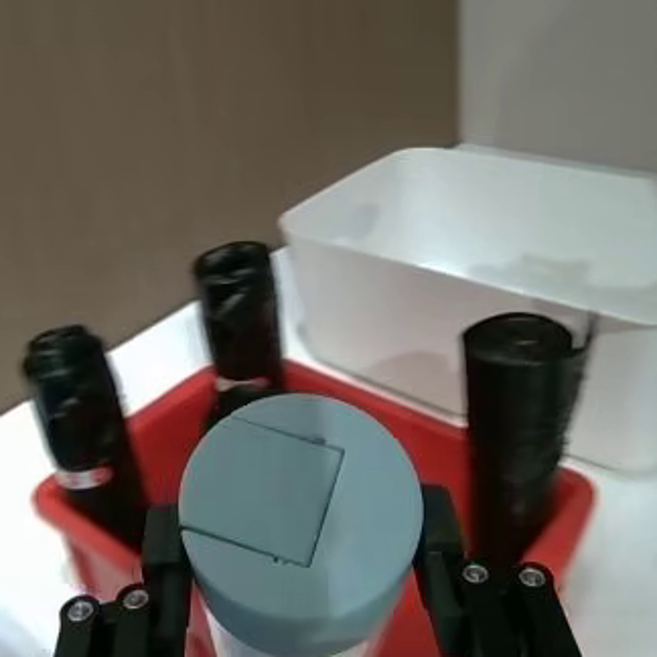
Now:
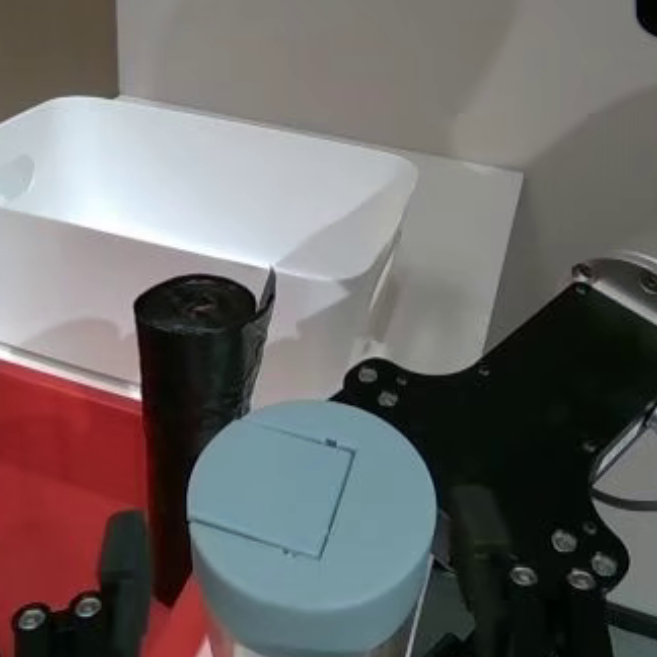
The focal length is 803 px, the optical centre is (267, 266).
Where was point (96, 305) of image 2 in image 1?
[428, 340]
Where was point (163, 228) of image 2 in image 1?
[497, 270]
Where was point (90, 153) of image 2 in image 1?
[429, 199]
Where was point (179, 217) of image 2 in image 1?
[513, 261]
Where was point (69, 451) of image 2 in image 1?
hidden
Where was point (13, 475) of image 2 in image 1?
hidden
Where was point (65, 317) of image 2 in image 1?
[401, 348]
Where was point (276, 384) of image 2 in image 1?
[603, 428]
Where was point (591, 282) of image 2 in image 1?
out of view
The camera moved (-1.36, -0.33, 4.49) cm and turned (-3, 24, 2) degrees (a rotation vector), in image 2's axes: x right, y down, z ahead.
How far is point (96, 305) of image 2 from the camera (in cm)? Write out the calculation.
In image 1: (428, 340)
Lens distortion: small
Without the rotation = (428, 340) rotated by (3, -24, -2) degrees = (88, 298)
Disparity in x = 88 - 96 = -8 px, too small to triangulate
Estimated depth ≈ 49.0 cm
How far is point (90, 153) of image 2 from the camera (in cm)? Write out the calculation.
In image 1: (429, 199)
Lens distortion: small
Without the rotation = (429, 199) rotated by (3, -24, -2) degrees = (84, 156)
Disparity in x = 84 - 90 = -6 px, too small to triangulate
Estimated depth ≈ 66.6 cm
